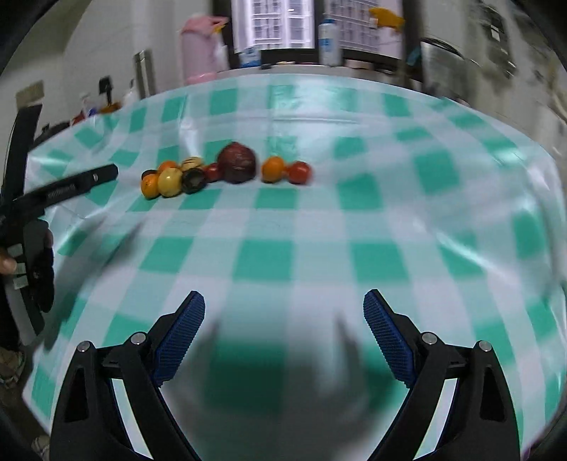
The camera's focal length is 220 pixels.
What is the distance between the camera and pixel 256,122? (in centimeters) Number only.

35.0

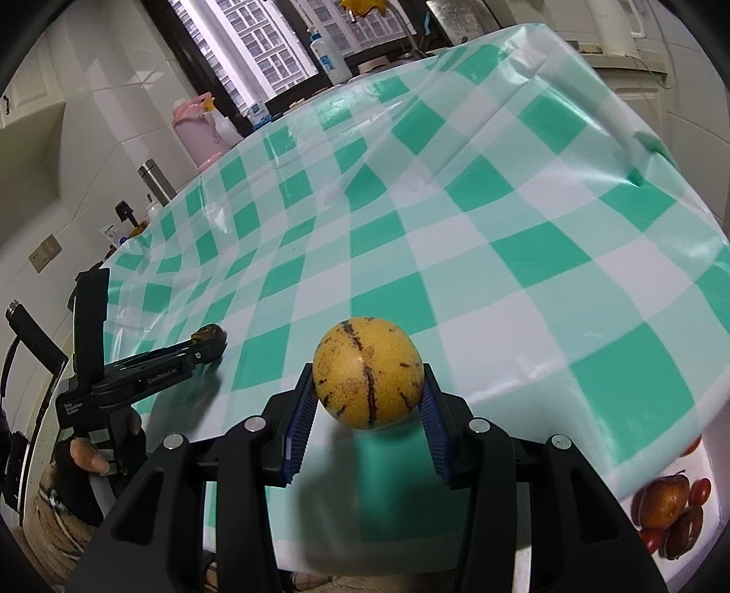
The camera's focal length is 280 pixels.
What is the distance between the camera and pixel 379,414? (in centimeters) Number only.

9.0

